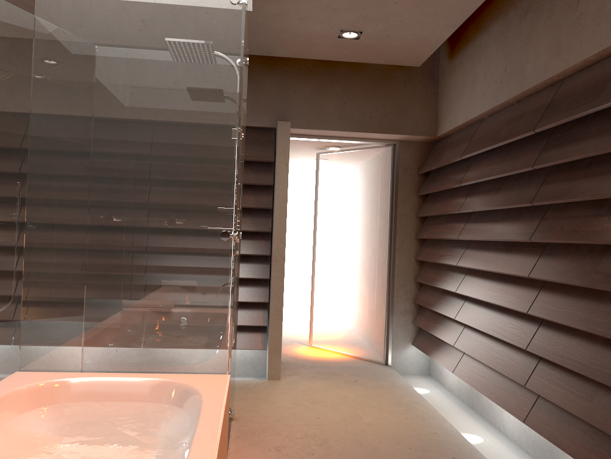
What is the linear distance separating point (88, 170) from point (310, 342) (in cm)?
351

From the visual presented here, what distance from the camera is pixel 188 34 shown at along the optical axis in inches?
92.1

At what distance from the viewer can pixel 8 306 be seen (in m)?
2.64

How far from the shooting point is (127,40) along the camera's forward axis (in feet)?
7.59

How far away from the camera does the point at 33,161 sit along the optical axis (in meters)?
2.27

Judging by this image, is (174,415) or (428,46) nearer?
(174,415)

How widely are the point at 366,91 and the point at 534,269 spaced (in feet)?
7.47

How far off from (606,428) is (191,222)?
6.26 ft

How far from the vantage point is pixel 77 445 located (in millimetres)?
1713

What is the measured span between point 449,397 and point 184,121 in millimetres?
2963

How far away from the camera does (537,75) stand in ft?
9.50

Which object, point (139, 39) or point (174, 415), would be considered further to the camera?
point (139, 39)

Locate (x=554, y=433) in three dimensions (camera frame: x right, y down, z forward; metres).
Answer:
(1.17, 0.96, 2.50)

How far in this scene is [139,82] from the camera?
7.60 feet

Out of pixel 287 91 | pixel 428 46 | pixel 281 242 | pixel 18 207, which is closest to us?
pixel 18 207

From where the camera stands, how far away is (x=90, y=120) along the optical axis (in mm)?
2295

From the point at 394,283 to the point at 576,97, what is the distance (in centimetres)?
250

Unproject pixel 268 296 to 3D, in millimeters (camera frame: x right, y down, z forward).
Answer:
(-307, 557, 4432)

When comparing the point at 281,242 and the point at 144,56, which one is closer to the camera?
the point at 144,56

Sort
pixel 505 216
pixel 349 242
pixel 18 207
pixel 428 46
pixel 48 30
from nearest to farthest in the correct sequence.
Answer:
1. pixel 48 30
2. pixel 18 207
3. pixel 505 216
4. pixel 428 46
5. pixel 349 242

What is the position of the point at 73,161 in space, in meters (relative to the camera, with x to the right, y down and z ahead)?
(-1.00, -0.30, 2.29)

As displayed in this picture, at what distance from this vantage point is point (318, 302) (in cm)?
531

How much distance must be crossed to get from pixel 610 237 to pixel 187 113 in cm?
185
